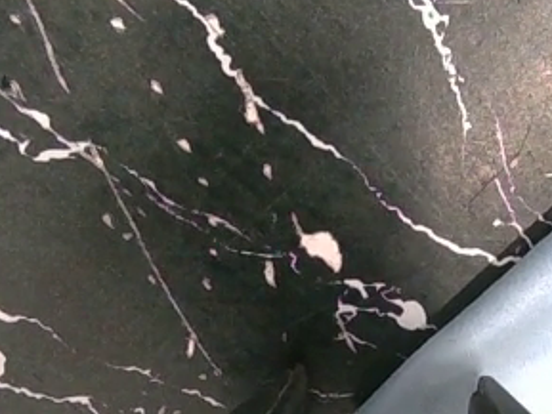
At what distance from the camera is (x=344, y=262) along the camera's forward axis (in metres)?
0.14

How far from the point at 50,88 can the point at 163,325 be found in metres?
0.05

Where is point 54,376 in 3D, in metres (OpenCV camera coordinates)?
(-0.042, 0.033, 0.149)

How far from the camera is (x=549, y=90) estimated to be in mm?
131

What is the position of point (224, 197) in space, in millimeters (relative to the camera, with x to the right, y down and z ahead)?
(-9, -1, 138)

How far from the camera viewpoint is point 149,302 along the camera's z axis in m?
0.14

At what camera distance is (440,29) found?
129mm

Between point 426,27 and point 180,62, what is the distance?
0.04m

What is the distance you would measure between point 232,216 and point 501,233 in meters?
0.05

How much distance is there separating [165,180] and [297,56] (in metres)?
0.03

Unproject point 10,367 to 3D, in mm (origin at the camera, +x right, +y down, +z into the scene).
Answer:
(-50, 31, 149)

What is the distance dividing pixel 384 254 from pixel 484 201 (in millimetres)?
21

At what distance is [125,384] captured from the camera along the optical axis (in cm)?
14.9

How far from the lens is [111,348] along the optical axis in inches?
5.78

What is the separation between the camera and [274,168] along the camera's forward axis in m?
0.14

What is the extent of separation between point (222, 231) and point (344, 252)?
0.02 m

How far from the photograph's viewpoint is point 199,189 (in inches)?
5.43

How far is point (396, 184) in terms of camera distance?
137 mm
